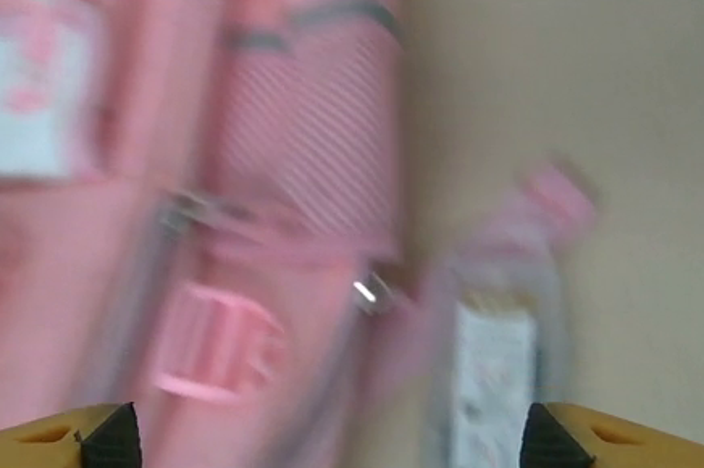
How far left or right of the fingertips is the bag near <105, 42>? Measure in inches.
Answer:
3.2 inches to the left.
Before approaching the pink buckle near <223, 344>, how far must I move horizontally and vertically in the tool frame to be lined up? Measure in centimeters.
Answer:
3.3 centimeters to the left, then 5.4 centimeters down.
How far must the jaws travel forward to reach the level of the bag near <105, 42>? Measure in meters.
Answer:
0.158 meters.
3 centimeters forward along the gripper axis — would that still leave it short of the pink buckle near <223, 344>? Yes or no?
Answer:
Yes.
